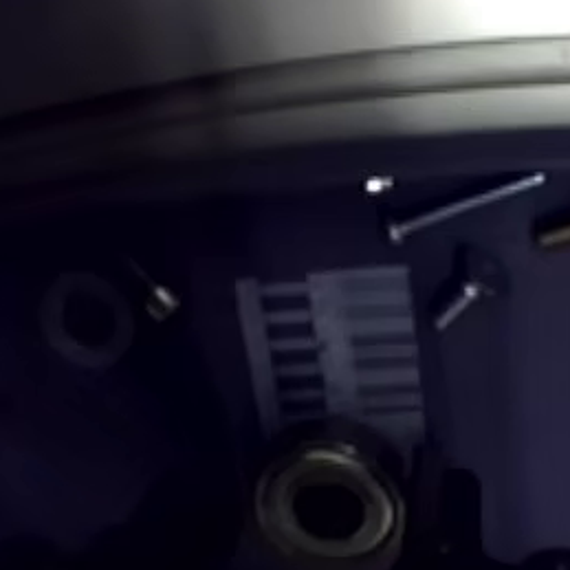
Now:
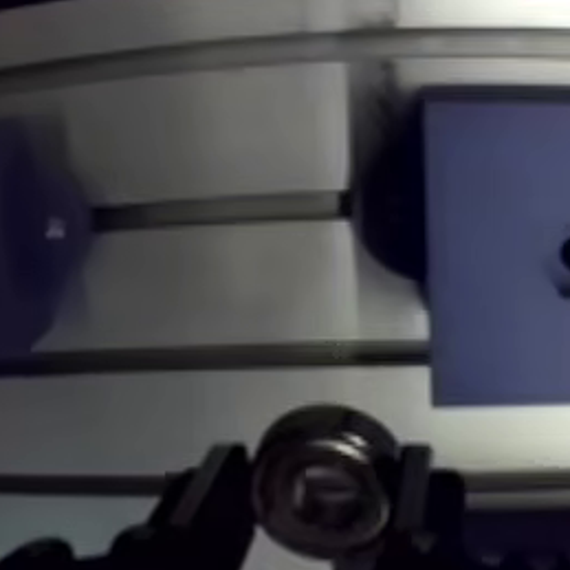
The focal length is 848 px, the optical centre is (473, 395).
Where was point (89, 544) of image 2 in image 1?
out of view
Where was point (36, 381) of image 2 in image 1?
out of view
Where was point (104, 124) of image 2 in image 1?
out of view
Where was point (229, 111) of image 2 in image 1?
out of view
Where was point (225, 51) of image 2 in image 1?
out of view
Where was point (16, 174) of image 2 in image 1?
out of view
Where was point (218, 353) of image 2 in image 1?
out of view
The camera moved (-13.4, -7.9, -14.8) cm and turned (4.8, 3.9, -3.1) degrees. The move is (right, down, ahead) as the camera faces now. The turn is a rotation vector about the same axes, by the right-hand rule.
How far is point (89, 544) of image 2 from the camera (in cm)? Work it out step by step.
Same point in image 1: out of view, so can't triangulate
Estimated depth ≈ 30.5 cm
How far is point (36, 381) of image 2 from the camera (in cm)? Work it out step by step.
Same point in image 1: out of view, so can't triangulate
Estimated depth ≈ 27.6 cm
